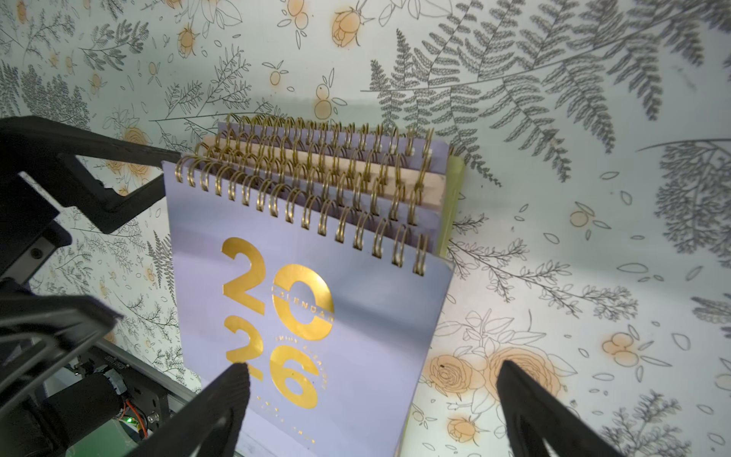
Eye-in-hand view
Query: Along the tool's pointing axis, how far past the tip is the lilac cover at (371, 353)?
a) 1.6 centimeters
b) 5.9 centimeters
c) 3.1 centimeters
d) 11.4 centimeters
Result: a)
